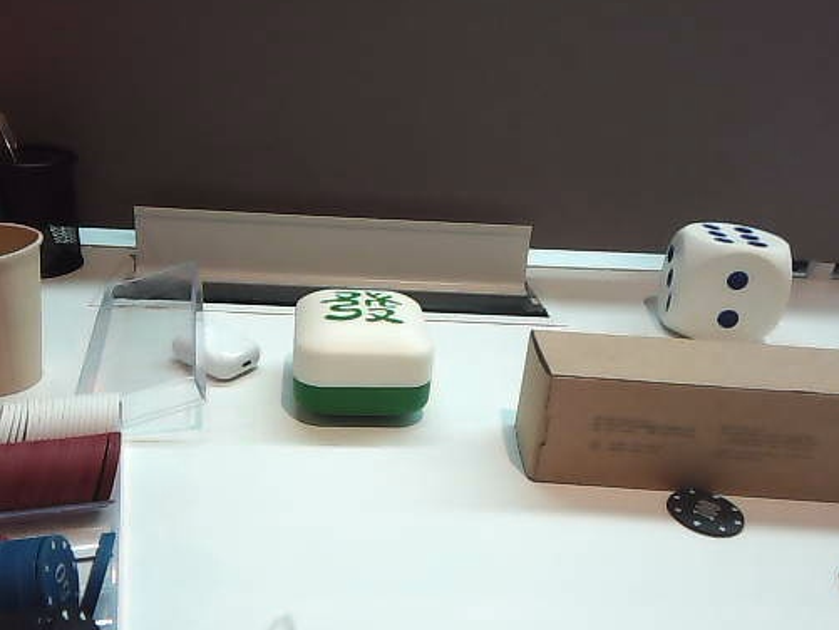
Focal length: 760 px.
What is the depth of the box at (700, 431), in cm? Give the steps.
Physical size ≈ 8.3 cm
Edge pixels: (697, 487), (707, 343)
Size in pixels = √((707 − 697)² + (487 − 343)²) = 144 px
Depth = focal length × physical size / size in pixels = 760 × 8.3 / 144 = 43.8 cm
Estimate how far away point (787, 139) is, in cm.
71.1
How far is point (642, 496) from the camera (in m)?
0.422
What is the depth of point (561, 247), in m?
0.755
